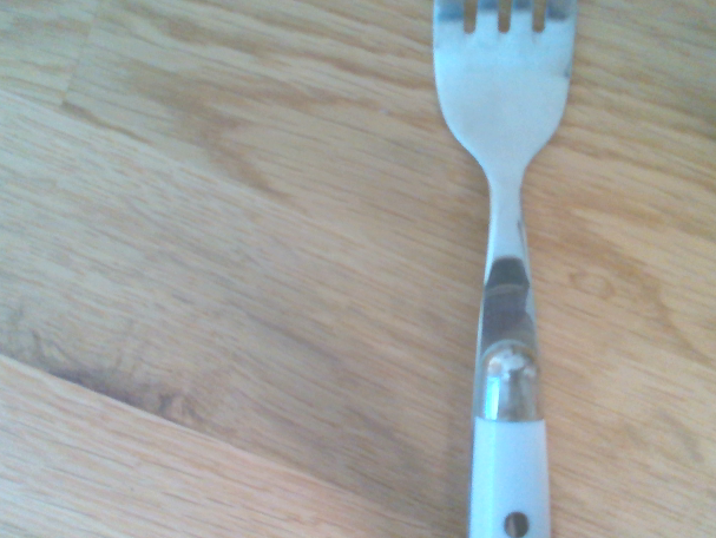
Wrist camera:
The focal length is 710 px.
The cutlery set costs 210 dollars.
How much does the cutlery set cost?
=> 210 dollars
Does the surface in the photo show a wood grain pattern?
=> Yes, it does.
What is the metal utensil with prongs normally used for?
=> It is normally used for picking up and eating food.
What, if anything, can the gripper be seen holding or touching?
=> No gripper is visible in the photo, and nothing appears to be held.
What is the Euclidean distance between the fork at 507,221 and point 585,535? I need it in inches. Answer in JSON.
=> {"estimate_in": 2.6}
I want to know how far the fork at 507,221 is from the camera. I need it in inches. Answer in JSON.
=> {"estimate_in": 5.6}
